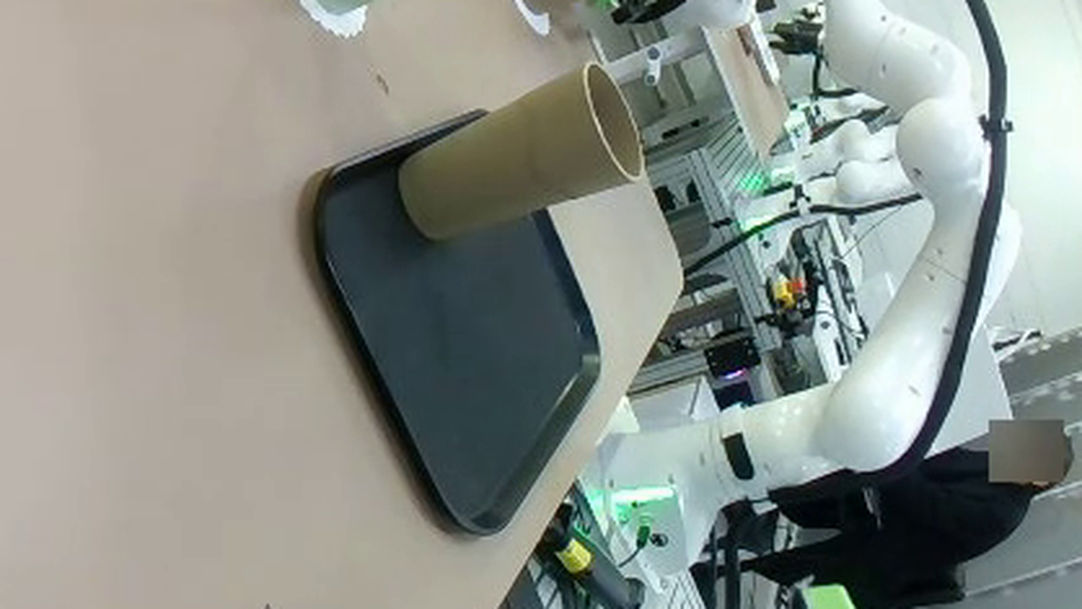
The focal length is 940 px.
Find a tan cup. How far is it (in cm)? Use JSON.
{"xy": [560, 143], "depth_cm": 59.3}
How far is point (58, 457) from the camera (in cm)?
35.5
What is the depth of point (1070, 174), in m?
4.94
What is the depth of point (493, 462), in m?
0.66
